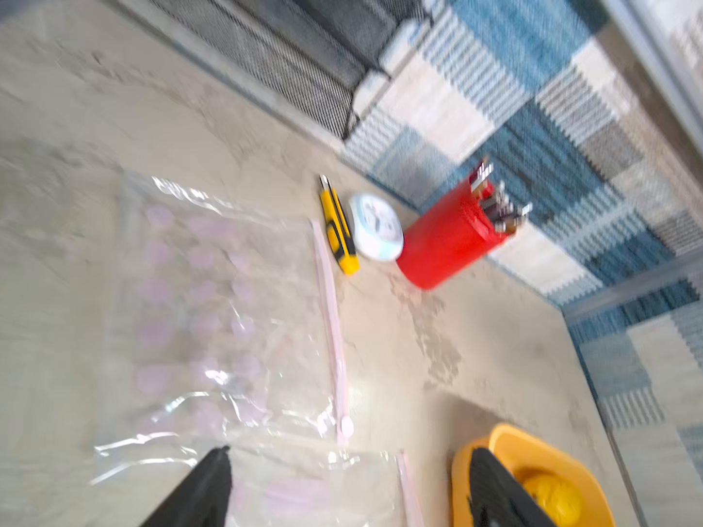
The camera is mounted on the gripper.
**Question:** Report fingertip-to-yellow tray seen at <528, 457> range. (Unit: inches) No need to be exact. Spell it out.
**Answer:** Seventeen inches

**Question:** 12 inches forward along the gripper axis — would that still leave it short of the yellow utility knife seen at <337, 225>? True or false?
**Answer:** True

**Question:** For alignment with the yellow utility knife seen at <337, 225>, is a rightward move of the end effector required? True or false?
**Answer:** False

